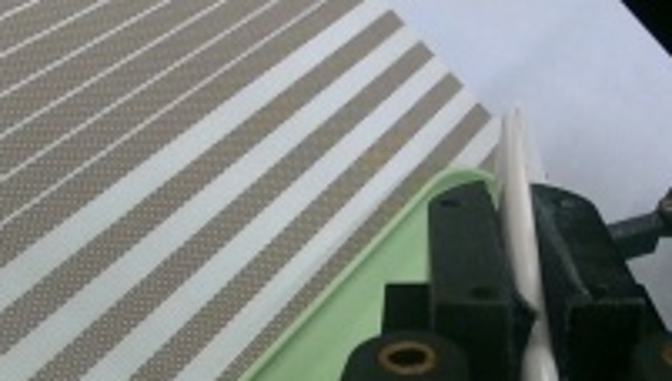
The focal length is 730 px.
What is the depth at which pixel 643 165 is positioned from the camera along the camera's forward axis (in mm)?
430

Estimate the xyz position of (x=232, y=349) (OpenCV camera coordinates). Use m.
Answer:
(-0.039, 0.061, 0.283)

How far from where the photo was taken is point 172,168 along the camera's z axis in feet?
1.000

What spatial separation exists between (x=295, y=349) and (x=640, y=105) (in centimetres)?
29.3

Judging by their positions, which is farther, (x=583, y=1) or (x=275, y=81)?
(x=583, y=1)

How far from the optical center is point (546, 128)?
16.02 inches

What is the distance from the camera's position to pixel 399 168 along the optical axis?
1.157 ft

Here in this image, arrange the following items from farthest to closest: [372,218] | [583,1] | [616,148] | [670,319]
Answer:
1. [583,1]
2. [616,148]
3. [670,319]
4. [372,218]

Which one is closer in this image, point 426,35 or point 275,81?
point 275,81

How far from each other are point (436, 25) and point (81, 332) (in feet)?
0.803

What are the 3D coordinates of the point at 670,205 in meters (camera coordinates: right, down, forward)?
(0.153, 0.007, 0.316)

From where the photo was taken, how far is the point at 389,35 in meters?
0.385

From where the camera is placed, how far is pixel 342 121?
350 mm

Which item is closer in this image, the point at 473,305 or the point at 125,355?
the point at 473,305

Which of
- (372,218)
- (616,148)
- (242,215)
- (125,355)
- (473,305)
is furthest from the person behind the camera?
(616,148)

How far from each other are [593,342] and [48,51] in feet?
0.904

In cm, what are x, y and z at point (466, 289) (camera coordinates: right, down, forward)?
(1.5, 1.1, 8.3)

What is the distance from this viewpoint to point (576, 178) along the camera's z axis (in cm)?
40.0

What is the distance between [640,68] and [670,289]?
0.156 metres

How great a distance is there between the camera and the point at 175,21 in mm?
336

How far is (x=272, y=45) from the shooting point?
0.352 meters

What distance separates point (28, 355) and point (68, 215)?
0.053 m

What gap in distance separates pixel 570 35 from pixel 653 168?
0.099m
